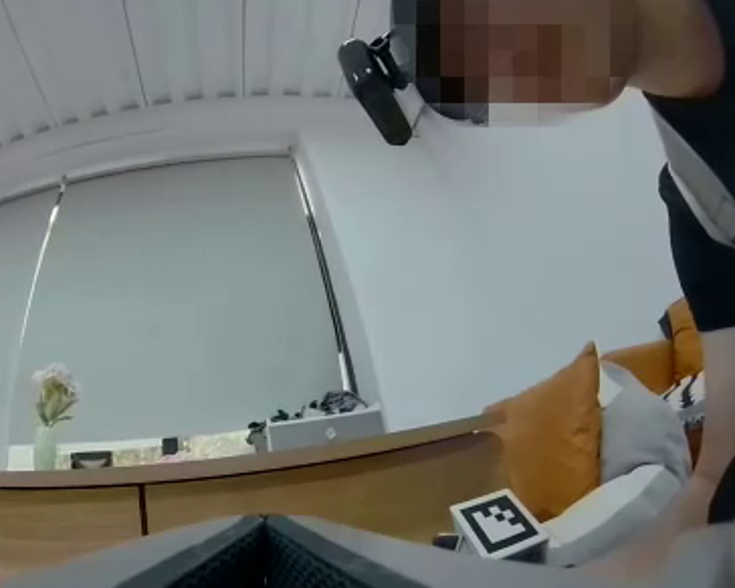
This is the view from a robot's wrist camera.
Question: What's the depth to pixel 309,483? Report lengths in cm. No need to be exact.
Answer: It's 24 centimetres away.

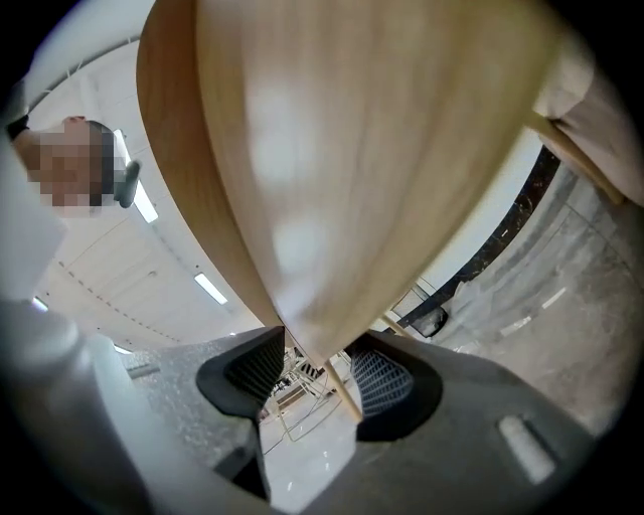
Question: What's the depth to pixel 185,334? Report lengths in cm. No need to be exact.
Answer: It's 314 centimetres away.

